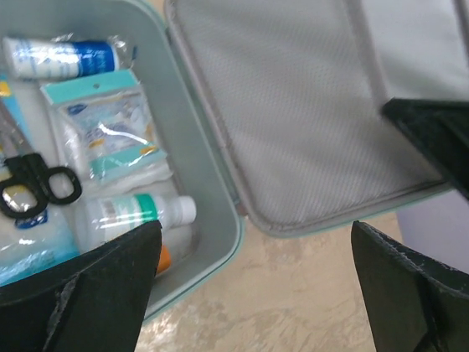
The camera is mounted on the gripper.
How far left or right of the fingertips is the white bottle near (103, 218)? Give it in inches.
left: 5.0 inches
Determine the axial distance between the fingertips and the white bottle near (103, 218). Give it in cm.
6.7 centimeters
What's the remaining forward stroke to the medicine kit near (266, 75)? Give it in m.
0.161 meters
